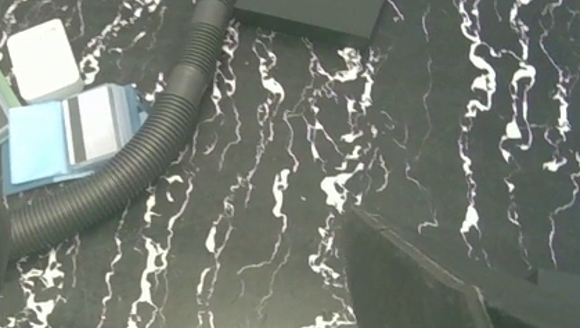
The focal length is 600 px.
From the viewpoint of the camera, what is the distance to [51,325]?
539 mm

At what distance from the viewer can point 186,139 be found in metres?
0.619

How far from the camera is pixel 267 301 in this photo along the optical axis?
556mm

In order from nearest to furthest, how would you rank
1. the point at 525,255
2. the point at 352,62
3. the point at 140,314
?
the point at 140,314
the point at 525,255
the point at 352,62

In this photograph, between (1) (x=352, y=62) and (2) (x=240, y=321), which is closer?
(2) (x=240, y=321)

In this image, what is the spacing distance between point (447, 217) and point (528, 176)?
0.089 m

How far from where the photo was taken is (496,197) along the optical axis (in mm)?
608

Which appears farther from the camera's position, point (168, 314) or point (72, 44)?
point (72, 44)

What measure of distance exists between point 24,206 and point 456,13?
0.517 metres

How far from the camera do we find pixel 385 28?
27.70 inches

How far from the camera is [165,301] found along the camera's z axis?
1.817 feet

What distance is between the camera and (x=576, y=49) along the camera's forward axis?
690mm

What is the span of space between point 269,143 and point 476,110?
0.214 m

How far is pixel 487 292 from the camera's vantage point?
3.69 inches

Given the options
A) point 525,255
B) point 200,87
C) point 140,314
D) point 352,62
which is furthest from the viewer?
point 352,62

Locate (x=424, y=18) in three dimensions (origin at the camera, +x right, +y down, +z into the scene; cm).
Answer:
(14.8, -16.5, 71.0)

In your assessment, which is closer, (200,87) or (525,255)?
(525,255)

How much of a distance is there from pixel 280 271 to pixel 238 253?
0.139ft

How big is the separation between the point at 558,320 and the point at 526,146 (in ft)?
1.924

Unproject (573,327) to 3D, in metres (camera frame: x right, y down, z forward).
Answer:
(0.032, 0.019, 0.077)

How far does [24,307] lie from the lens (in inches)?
21.48

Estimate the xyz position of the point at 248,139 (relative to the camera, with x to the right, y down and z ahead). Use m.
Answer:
(-0.046, -0.026, 0.635)

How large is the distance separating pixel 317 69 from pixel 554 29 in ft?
0.846
